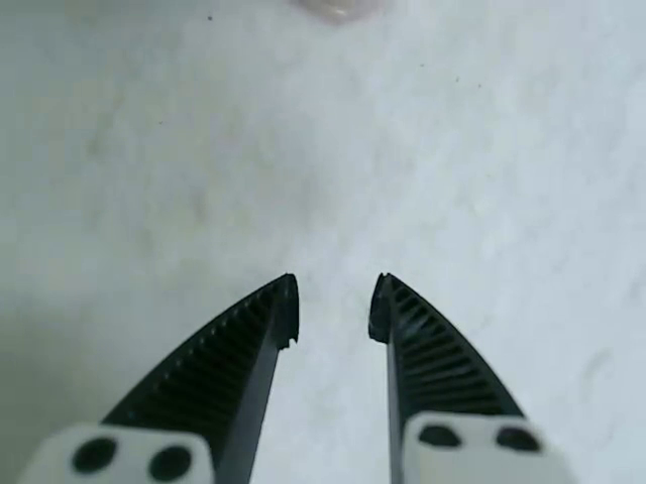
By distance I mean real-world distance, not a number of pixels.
I want to know how far pixel (186, 279) is from pixel (351, 408).
It's about 2.9 inches.

How far does pixel (186, 279) lie from the point of view of this shot?
That's 5.7 inches.

Pixel (357, 246) and pixel (325, 48): distance?
I'd say 2.6 inches.

Pixel (351, 408) vs pixel (235, 436): is the first one nearer the camera? True or false?
false

Now determine: pixel (213, 149) or pixel (237, 374), which is farther from the camera?
That's pixel (213, 149).

Could you estimate how far pixel (357, 246) is from the camera?
Roughly 6.2 inches from the viewpoint.

How far back from the lens is pixel (325, 48)?
Its depth is about 5.9 inches.

